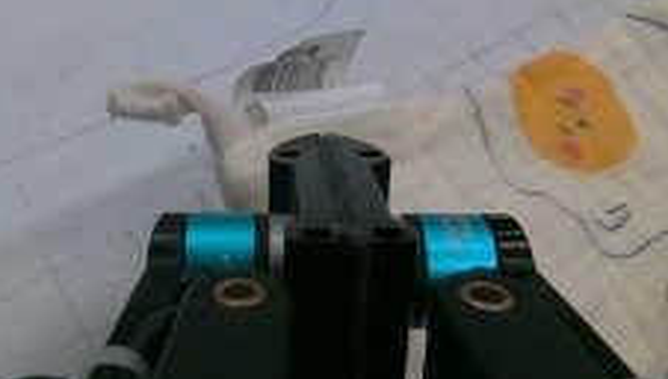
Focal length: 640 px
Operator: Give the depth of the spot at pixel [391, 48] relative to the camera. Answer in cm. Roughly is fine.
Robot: 20 cm
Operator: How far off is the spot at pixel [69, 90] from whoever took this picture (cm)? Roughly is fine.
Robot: 17 cm
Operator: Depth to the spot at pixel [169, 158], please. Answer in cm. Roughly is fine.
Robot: 16 cm
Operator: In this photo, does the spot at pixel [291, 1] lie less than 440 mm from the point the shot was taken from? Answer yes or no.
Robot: yes
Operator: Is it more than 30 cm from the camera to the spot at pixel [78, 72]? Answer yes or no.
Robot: no
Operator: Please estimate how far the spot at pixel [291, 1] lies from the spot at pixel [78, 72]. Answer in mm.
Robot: 70 mm
